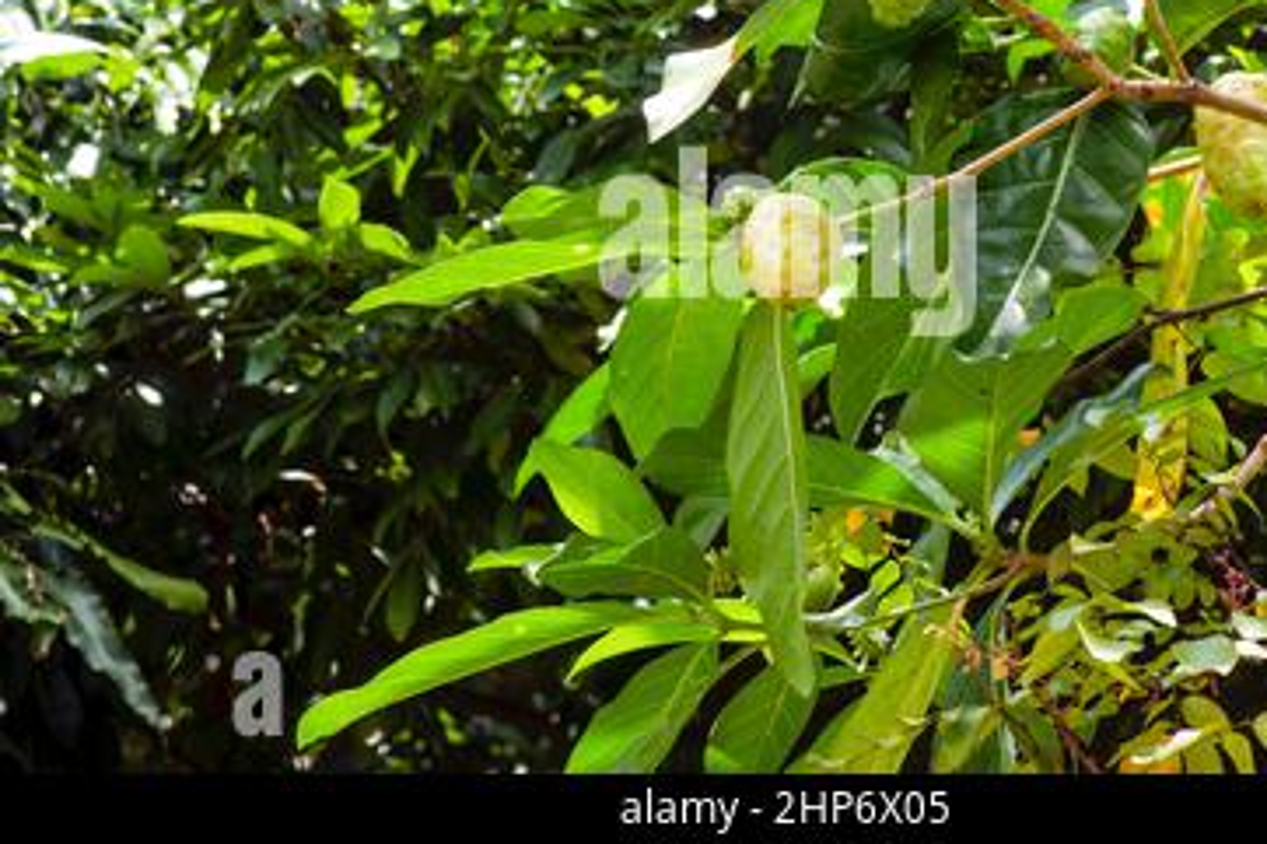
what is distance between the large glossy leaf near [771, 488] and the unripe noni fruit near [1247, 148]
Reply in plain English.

The distance of the large glossy leaf near [771, 488] from the unripe noni fruit near [1247, 148] is about 1 ft.

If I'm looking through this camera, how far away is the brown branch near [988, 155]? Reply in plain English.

The brown branch near [988, 155] sits 7 ft from the camera.

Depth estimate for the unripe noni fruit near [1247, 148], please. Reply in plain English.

The unripe noni fruit near [1247, 148] has a depth from the camera of 7 ft.

